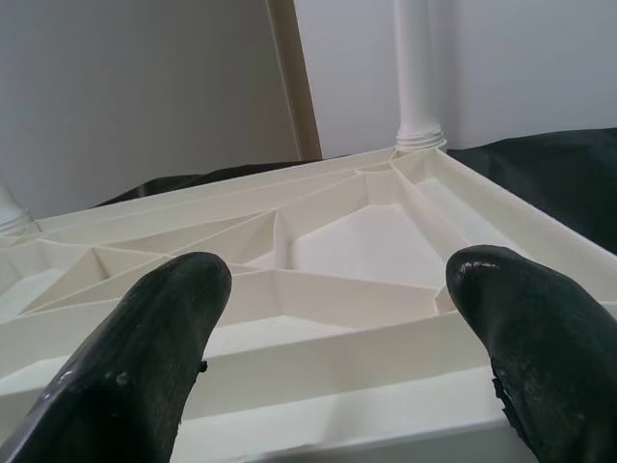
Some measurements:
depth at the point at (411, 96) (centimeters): 45.3
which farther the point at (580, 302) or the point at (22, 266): point at (22, 266)
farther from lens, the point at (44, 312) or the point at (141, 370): point at (44, 312)
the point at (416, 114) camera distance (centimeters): 45.4
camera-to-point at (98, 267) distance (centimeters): 34.0
